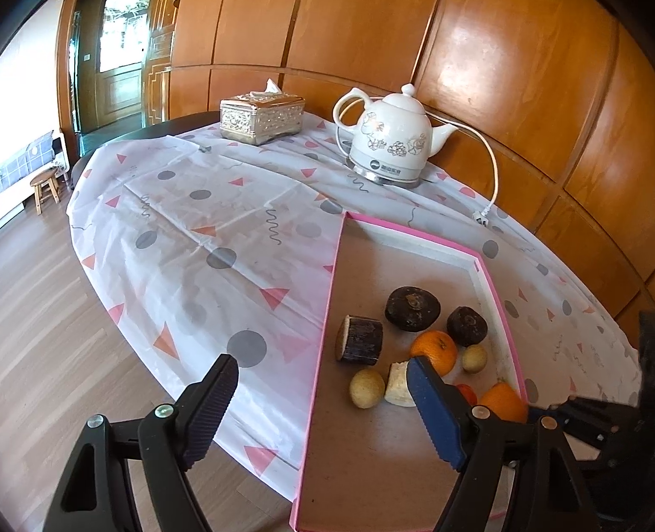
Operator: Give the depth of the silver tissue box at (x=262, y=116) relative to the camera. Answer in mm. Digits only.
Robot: 455
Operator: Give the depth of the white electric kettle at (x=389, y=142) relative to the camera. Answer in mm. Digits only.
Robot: 405
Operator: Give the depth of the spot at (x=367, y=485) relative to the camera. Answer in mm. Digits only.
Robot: 123
